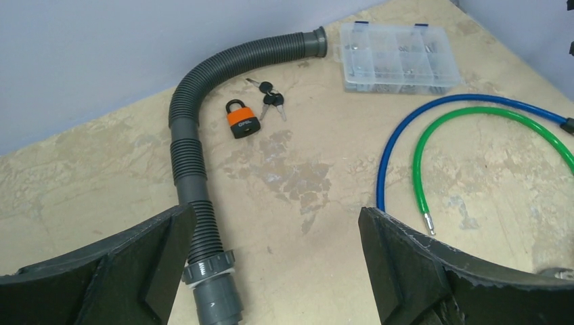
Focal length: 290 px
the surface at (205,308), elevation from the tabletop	0.052 metres
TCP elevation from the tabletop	0.275 metres
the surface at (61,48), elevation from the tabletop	0.126 metres
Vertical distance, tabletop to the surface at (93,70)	0.079 metres
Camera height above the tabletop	0.420 metres
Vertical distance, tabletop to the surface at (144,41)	0.096 metres
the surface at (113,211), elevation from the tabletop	0.000 metres
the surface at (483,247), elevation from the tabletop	0.000 metres
